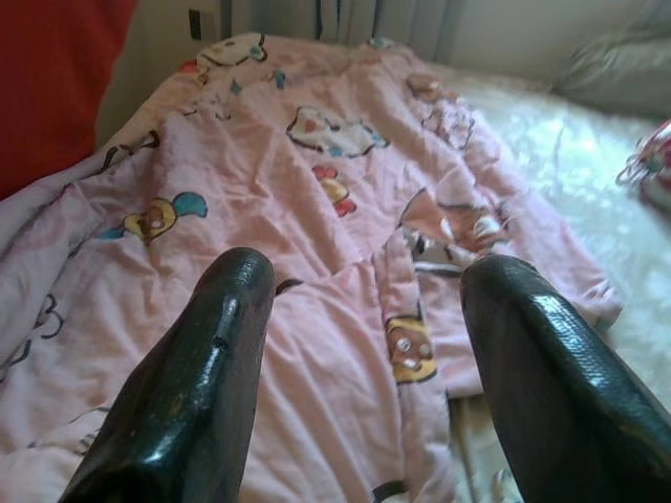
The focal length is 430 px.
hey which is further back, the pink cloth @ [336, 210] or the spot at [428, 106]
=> the spot at [428, 106]
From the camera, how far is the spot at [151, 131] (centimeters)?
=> 65.6 cm
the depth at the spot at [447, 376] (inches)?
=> 16.3 in
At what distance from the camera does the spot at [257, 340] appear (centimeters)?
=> 9.1 cm
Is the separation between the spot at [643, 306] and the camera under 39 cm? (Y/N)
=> N
